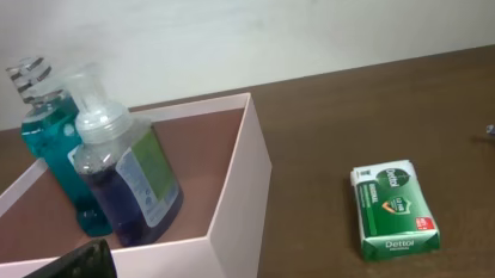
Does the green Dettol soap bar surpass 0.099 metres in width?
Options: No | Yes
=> No
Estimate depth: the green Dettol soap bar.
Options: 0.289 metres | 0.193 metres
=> 0.289 metres
